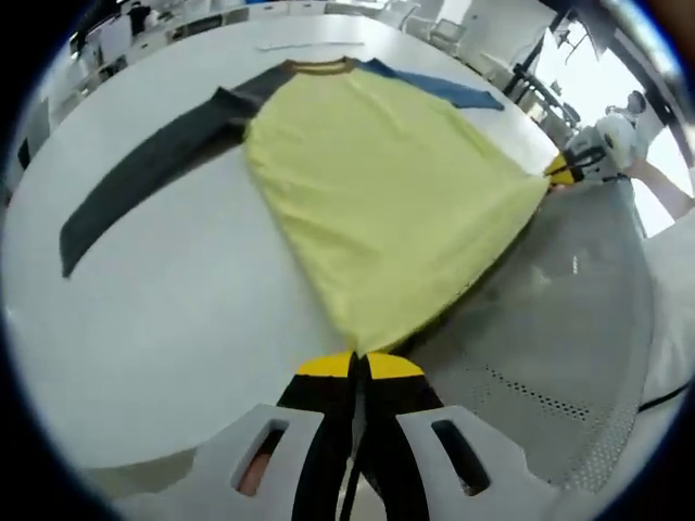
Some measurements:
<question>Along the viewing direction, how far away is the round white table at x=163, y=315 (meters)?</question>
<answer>Somewhere near 0.125 meters.</answer>
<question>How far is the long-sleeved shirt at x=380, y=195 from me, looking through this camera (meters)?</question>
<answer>It's 0.208 meters away.</answer>
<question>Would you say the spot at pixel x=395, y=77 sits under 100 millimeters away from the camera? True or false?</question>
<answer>False.</answer>
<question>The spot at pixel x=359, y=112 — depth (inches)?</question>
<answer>The camera is 10.2 inches from the spot at pixel x=359, y=112.</answer>
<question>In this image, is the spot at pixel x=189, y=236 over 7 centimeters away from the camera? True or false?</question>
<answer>True.</answer>
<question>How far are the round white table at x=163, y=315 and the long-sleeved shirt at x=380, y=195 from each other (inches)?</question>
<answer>It comes to 8.4 inches.</answer>
